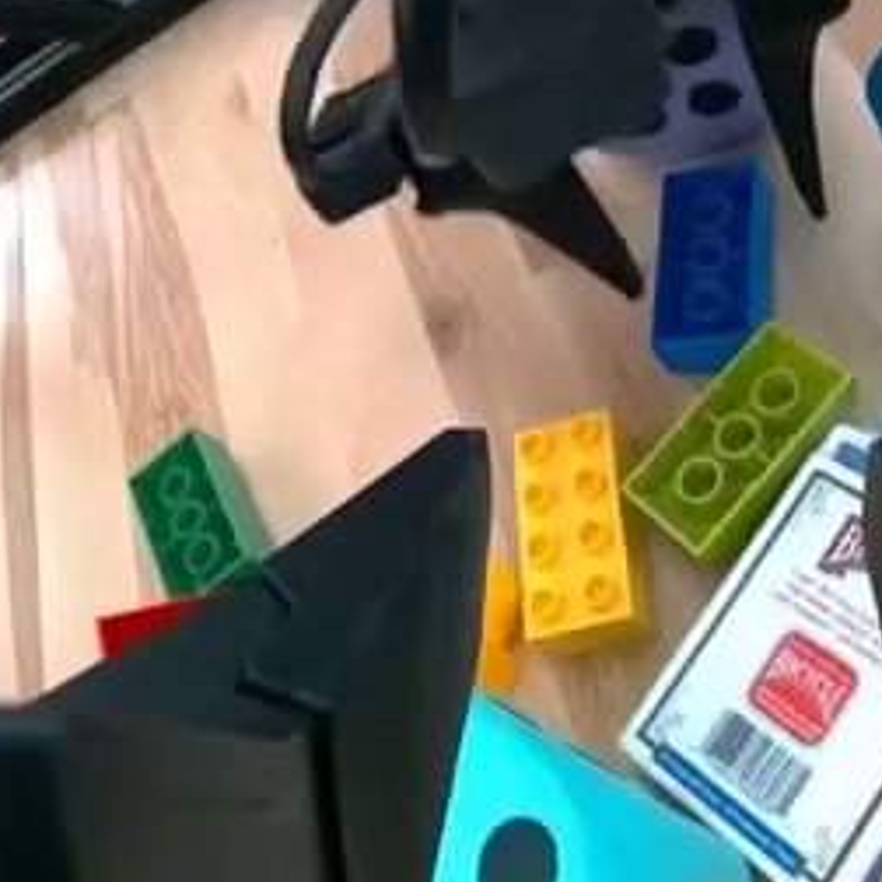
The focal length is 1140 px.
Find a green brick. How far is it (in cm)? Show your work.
Pixel: (705, 484)
Edges: (668, 535), (809, 347)
Size in pixels = √((809 − 668)² + (535 − 347)²) = 235 px
Actual size ≈ 6.5 cm
Depth = focal length × actual size / size in pixels = 1140 × 6.5 / 235 = 31.5 cm
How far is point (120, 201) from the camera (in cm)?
53.9
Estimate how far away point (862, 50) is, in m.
0.393
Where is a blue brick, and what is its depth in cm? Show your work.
Pixel: (715, 246)
Edges: (656, 267), (771, 267)
Size in pixels = 771 − 656 = 115 px
Actual size ≈ 3.6 cm
Depth = focal length × actual size / size in pixels = 1140 × 3.6 / 115 = 35.7 cm
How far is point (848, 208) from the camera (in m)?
0.362
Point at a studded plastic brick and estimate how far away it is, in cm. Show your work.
Pixel: (582, 596)
Edges: (561, 420), (589, 650)
Size in pixels = √((589 − 561)² + (650 − 420)²) = 232 px
Actual size ≈ 6.7 cm
Depth = focal length × actual size / size in pixels = 1140 × 6.7 / 232 = 32.9 cm
